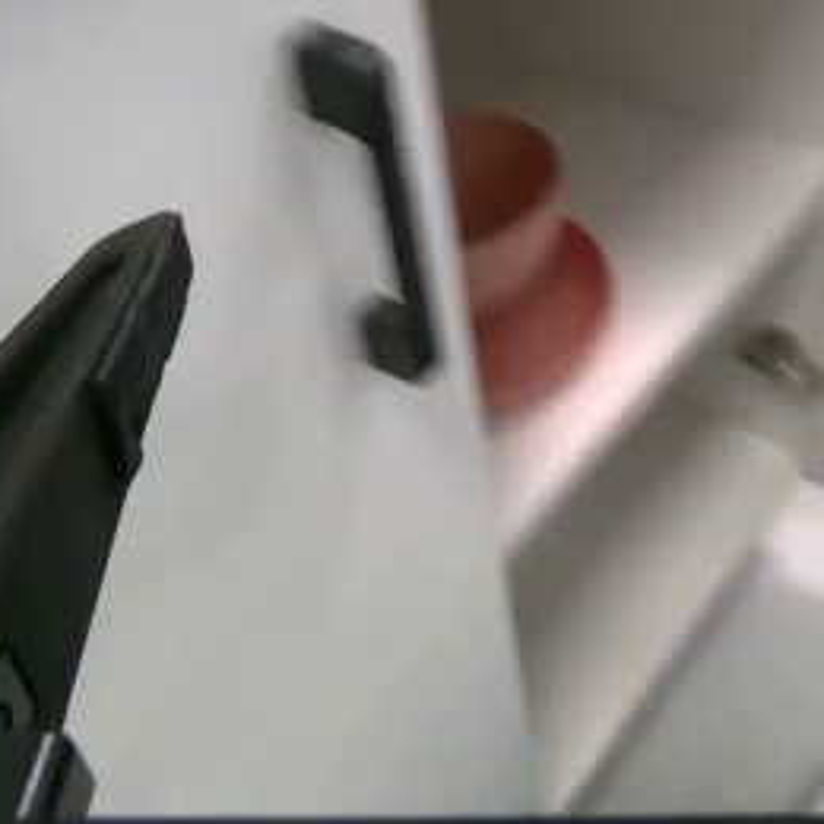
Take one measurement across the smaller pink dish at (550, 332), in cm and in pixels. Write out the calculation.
Physical size: about 4.6 cm
Opposite edges: (517, 301), (582, 362)
Size in pixels = sqrt((582 - 517)^2 + (362 - 301)^2) = 89 px
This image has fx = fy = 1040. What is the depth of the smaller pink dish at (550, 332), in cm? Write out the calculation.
Distance from the camera = focal length * physical size / size in pixels = 1040 * 4.6 / 89 = 53.8 cm
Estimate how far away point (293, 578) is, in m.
0.301
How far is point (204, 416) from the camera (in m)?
0.251
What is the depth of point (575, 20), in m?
0.702
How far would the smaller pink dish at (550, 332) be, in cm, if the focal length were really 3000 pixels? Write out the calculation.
Distance from the camera = focal length * physical size / size in pixels = 3000 * 4.6 / 89 = 155.1 cm
